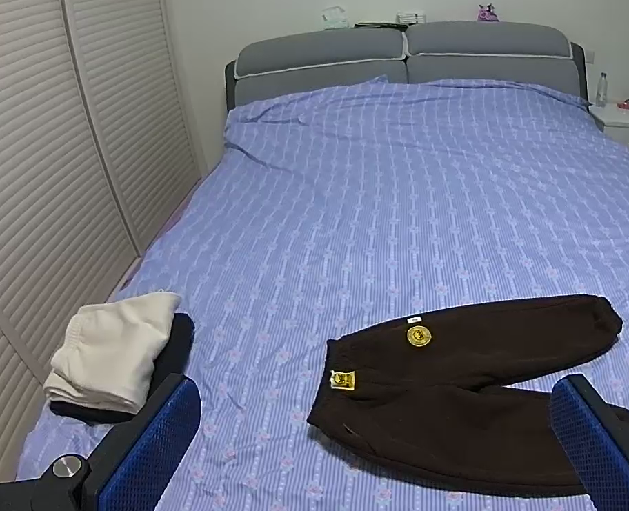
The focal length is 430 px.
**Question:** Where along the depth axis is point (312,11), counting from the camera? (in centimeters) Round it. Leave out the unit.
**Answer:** 203

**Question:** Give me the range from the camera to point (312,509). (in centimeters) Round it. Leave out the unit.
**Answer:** 53

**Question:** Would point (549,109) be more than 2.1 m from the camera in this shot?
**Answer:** no

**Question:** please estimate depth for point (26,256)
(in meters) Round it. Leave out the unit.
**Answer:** 1.26

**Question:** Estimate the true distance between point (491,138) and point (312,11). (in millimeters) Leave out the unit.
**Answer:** 1291

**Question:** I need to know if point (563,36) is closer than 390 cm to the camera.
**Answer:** yes

